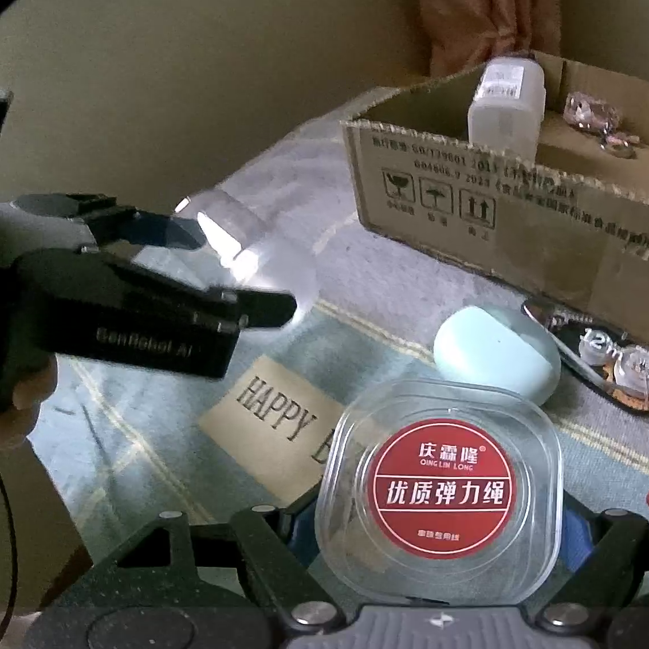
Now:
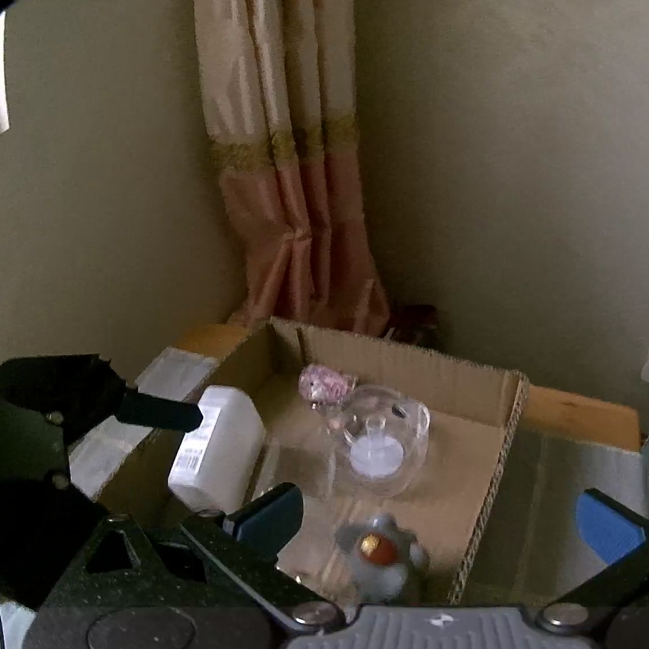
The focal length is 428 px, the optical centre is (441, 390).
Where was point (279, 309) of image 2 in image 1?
hidden
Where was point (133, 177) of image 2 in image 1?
out of view
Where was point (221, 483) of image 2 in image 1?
[530, 124]
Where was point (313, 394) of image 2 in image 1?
[580, 116]
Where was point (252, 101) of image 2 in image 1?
out of view
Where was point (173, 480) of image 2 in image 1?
[477, 106]
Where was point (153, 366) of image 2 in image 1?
[360, 97]
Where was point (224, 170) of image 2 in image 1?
out of view
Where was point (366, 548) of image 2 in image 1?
out of view
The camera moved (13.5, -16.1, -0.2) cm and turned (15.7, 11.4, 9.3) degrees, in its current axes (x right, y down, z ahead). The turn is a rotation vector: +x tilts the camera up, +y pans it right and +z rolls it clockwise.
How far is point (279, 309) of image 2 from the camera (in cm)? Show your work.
Match in image 1: hidden, so can't triangulate
Estimated depth ≈ 72.8 cm
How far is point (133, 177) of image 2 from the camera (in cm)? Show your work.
Match in image 1: out of view, so can't triangulate
Estimated depth ≈ 46.6 cm
